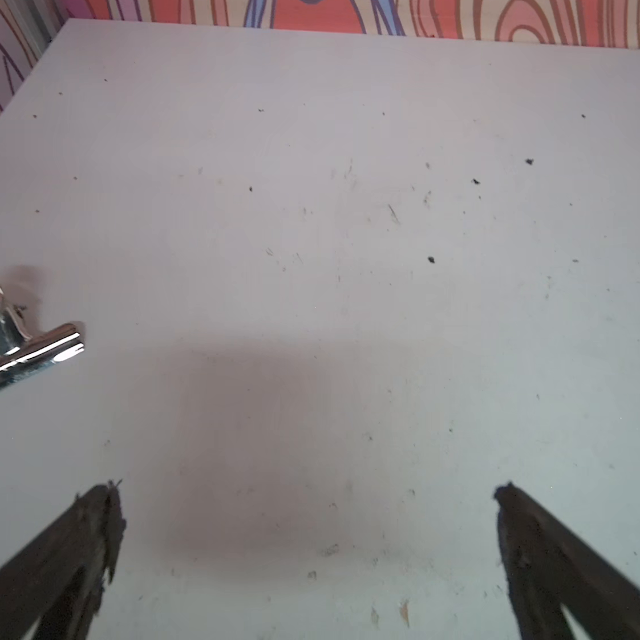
the metal clip at (10, 347) side relative to gripper (left/right): left
tool tip to the metal clip at (10, 347) along axis (millimeters): 101
